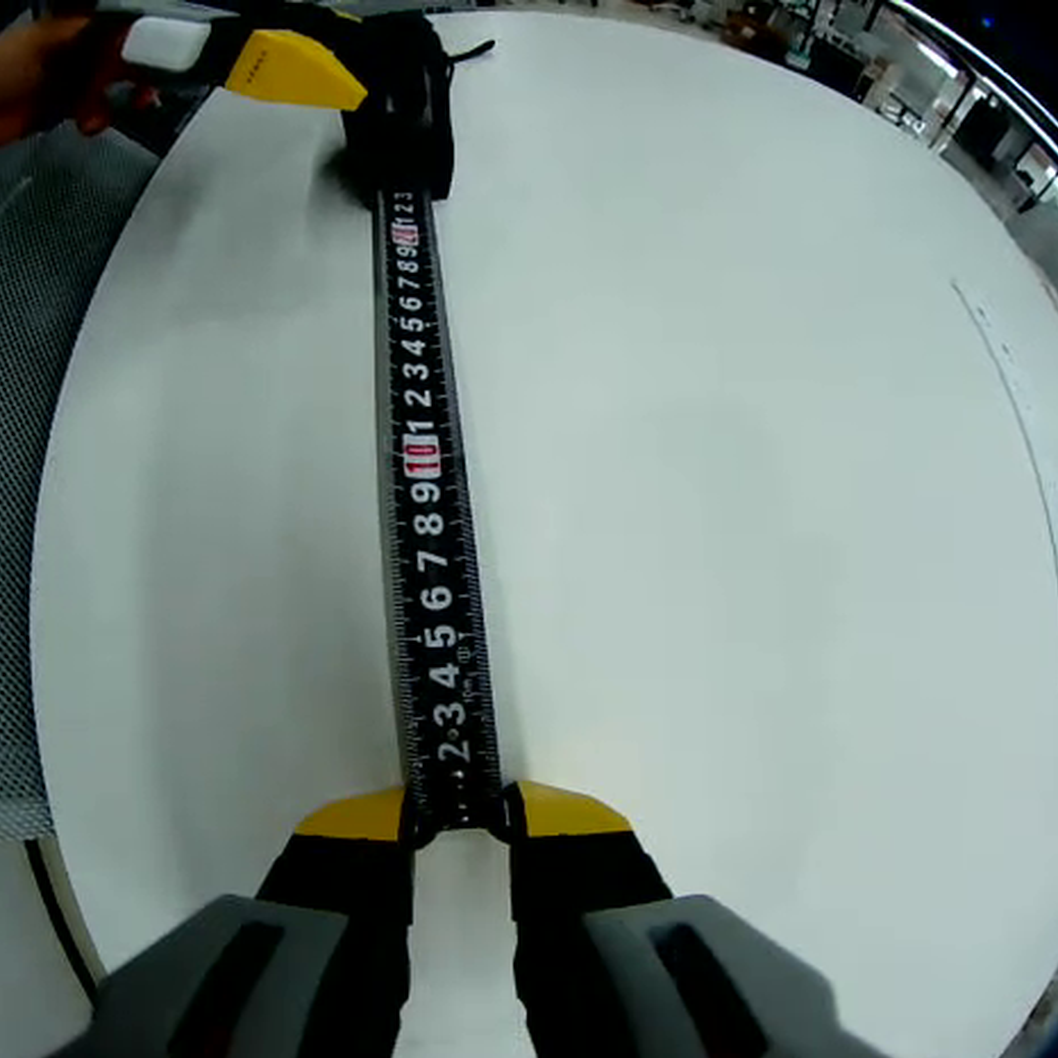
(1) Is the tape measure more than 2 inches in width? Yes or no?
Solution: No.
